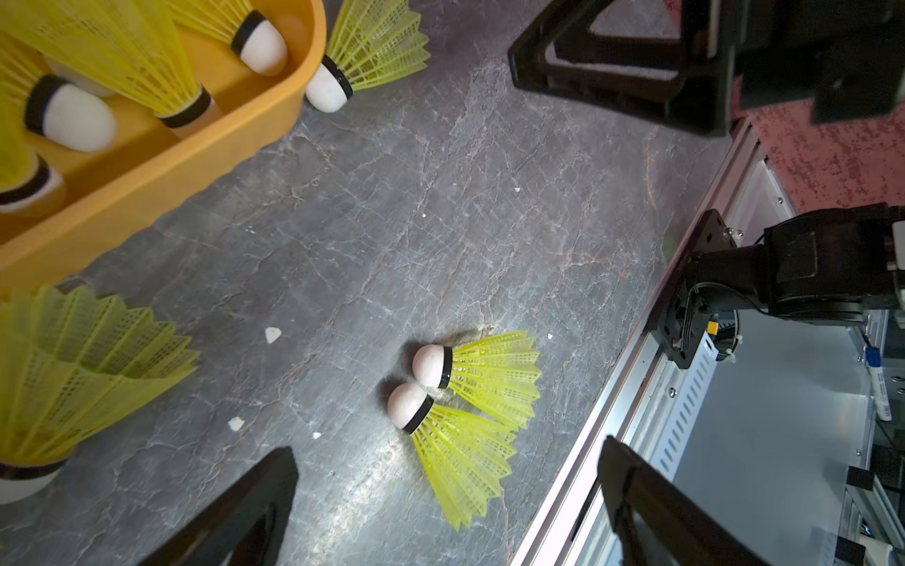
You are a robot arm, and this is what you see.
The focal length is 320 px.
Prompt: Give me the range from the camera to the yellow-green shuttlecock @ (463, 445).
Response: About 19.2 cm.

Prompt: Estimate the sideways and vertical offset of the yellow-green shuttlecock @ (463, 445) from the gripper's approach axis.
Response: Right by 0.9 cm and down by 8.1 cm.

